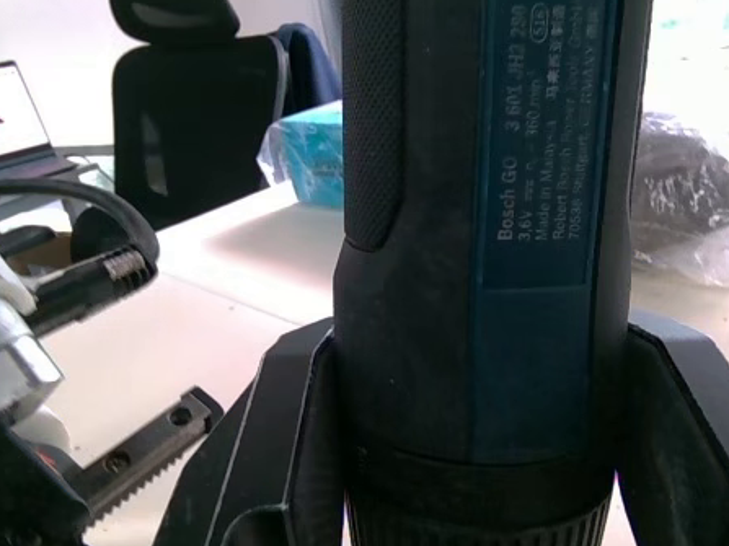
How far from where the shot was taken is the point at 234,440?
0.07 meters

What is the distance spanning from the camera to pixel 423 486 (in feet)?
0.24

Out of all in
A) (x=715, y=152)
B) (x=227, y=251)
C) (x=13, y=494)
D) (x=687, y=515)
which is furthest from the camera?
(x=227, y=251)

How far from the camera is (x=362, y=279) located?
7.4cm

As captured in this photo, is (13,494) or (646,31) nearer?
(646,31)

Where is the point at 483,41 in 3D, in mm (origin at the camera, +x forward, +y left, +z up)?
(62, -11, 22)

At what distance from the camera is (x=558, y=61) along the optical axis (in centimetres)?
6.2

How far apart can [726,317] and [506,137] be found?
0.35 metres

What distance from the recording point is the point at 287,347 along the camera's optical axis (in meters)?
0.08

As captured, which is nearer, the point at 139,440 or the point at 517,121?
the point at 517,121

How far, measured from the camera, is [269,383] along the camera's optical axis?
7.6cm

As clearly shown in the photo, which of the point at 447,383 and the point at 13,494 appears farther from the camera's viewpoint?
the point at 13,494

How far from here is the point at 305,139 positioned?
684mm

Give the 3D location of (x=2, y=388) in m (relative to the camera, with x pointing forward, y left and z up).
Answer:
(0.101, 0.056, -0.018)

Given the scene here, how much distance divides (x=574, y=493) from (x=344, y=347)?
33 mm

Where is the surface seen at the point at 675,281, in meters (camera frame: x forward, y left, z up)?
(0.400, -0.201, -0.005)

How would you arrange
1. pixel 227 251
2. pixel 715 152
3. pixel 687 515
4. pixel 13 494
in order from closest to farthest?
1. pixel 687 515
2. pixel 13 494
3. pixel 715 152
4. pixel 227 251

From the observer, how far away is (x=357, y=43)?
69 mm

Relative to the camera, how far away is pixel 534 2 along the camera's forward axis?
61mm

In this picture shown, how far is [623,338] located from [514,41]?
3.7 centimetres

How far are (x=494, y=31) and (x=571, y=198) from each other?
0.70 inches

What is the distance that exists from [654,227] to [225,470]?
16.13 inches
